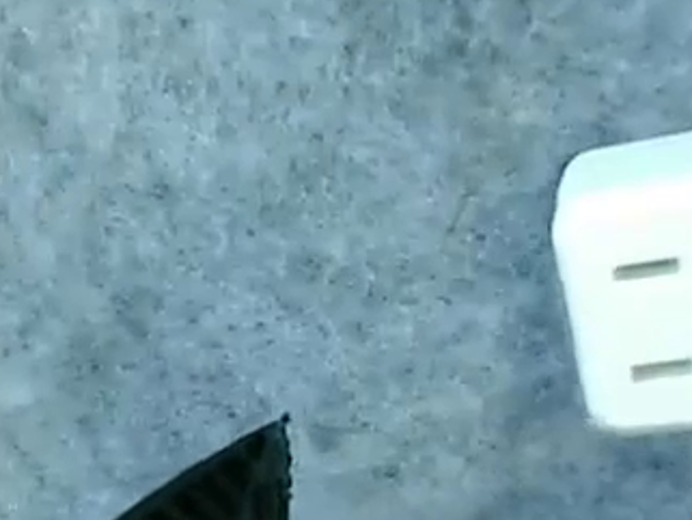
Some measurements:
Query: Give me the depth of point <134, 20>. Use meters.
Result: Roughly 0.138 meters.
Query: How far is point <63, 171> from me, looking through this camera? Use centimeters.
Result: Roughly 15.0 centimeters.
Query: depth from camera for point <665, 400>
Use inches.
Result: Roughly 4.6 inches.
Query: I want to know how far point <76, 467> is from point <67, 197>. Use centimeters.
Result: Roughly 5.0 centimeters.
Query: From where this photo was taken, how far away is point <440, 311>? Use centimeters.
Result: Roughly 14.0 centimeters.
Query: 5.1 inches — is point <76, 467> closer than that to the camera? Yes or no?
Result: No.
